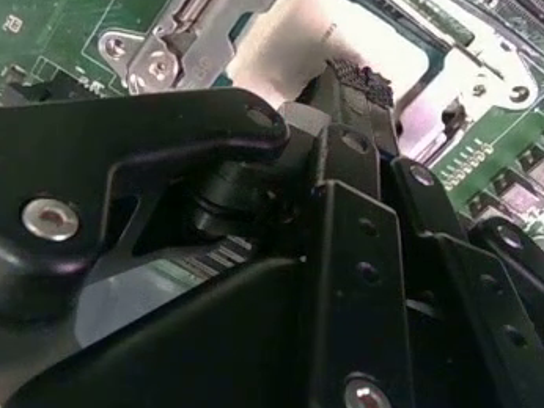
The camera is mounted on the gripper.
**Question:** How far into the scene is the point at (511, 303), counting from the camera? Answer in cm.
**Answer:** Estimated at 9.1 centimetres.

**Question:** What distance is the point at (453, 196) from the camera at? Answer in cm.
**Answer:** The point at (453, 196) sits about 18.6 centimetres away.

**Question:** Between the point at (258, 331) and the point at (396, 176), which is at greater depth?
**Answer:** Farther: the point at (396, 176)

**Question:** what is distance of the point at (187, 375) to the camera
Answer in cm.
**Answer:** The camera is 6.7 centimetres from the point at (187, 375).

